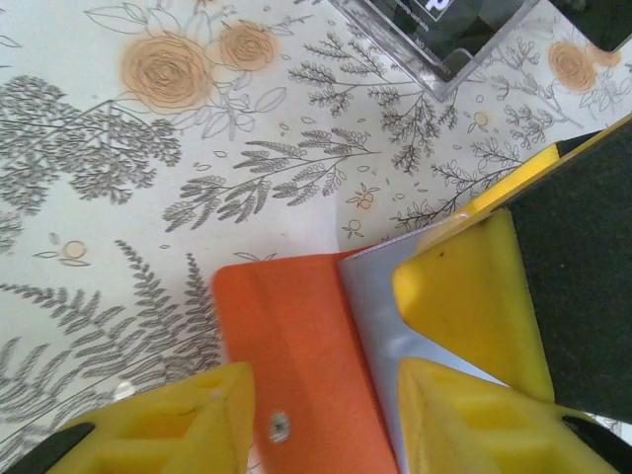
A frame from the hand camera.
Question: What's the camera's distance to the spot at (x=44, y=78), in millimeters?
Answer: It's about 163 mm away.

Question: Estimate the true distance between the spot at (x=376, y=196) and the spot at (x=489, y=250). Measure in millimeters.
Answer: 129 mm or so.

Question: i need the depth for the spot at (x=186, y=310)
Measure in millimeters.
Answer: It's 158 mm away.

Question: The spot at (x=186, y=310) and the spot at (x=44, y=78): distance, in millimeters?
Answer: Just about 117 mm.

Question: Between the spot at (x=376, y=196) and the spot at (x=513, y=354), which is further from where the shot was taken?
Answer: The spot at (x=376, y=196) is the more distant one.

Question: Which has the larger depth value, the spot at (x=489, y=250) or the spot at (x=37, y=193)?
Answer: The spot at (x=37, y=193) is further away.

